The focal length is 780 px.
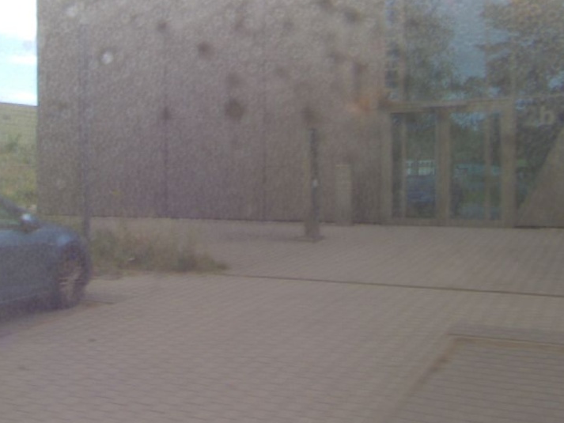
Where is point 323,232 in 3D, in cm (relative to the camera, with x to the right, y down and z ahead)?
(80, 39, 1624)

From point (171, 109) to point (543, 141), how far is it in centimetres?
870

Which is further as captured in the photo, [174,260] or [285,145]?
[285,145]

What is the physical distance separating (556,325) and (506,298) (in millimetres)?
1409

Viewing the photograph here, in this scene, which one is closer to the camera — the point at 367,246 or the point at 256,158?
the point at 367,246

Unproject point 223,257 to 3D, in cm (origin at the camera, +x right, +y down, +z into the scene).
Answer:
(-98, 72, 1265)

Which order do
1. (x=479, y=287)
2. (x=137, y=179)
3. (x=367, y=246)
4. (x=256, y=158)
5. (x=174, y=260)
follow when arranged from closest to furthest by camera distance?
(x=479, y=287), (x=174, y=260), (x=367, y=246), (x=256, y=158), (x=137, y=179)

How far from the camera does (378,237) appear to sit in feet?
49.9

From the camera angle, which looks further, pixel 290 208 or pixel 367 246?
pixel 290 208

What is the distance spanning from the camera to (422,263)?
466 inches

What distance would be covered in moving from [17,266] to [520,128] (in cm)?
1188

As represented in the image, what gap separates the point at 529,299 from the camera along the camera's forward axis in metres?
9.09

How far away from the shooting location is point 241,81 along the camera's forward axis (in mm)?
18822

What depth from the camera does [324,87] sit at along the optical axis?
1804 centimetres

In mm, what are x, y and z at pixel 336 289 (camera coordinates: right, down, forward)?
(623, 901, 9561)

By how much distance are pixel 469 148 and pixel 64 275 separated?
10.8 m

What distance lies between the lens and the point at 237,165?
18.9 m

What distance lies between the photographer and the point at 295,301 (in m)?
8.75

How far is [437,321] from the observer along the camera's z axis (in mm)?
7875

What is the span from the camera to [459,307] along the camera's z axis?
862 cm

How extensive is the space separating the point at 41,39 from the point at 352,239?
11313mm

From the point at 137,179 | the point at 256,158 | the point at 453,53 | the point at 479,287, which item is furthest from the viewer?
the point at 453,53

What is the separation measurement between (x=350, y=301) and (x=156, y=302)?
2.17m
